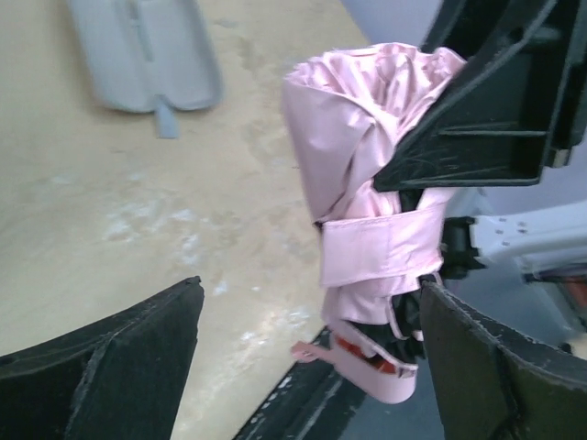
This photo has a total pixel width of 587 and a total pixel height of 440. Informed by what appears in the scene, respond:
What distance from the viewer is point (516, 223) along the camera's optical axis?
496 mm

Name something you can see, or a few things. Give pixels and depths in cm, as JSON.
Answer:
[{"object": "pink strap", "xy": [382, 248], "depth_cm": 16.5}, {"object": "folded canopy", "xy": [360, 137], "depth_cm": 14.0}, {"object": "flat grey pouch", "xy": [144, 55], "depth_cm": 53.9}]

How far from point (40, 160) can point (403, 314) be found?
0.431 metres

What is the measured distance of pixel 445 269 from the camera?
0.564 m

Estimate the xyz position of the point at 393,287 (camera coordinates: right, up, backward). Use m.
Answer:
(0.045, -0.030, -0.173)

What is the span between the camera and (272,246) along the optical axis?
1.826 feet

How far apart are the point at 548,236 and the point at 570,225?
29mm

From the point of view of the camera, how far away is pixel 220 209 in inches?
20.97

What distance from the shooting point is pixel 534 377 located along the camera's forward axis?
0.063 metres

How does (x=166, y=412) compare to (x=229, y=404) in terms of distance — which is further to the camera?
(x=229, y=404)

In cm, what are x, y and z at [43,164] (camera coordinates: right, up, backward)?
(-26.5, 5.9, -44.7)

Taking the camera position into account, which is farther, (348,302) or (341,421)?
(341,421)

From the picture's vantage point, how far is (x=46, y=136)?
0.456 m

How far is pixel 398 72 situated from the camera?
147mm

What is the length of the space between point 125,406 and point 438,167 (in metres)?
0.140

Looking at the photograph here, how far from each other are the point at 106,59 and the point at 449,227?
1.652 ft

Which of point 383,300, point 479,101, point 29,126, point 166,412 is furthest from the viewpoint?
point 29,126

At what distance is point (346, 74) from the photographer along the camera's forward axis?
5.63 inches
